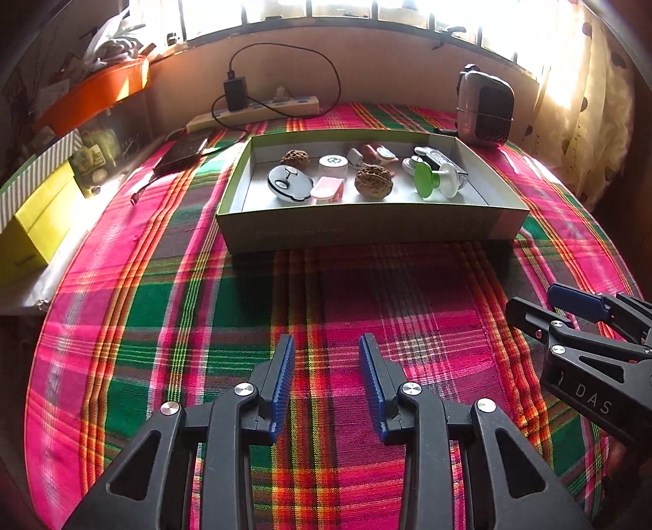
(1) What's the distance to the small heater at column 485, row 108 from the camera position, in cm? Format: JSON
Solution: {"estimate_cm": 26}
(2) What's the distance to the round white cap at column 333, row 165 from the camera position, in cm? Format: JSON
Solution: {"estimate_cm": 21}
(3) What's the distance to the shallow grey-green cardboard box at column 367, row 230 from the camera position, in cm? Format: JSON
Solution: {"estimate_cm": 16}
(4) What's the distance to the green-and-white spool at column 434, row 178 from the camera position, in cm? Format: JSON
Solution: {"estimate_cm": 19}
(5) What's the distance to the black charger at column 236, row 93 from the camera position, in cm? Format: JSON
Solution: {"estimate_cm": 35}
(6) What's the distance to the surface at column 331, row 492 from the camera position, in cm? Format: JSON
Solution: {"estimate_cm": 8}
